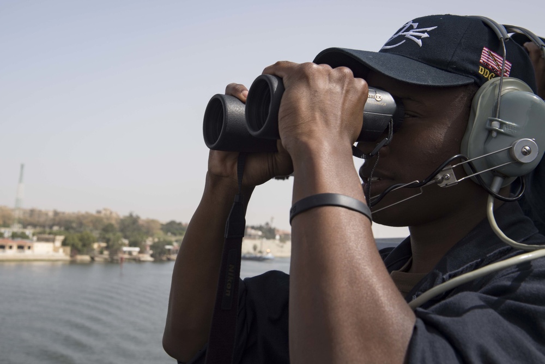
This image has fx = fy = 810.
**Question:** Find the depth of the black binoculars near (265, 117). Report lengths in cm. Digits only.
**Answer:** 79.7

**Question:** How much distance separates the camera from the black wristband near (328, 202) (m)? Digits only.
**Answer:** 0.683

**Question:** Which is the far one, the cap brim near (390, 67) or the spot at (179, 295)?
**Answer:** spot at (179, 295)

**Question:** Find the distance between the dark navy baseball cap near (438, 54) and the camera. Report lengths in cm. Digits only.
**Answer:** 84.7

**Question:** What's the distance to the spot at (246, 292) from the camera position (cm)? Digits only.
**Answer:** 97.5

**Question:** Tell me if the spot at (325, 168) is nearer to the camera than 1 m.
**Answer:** Yep.

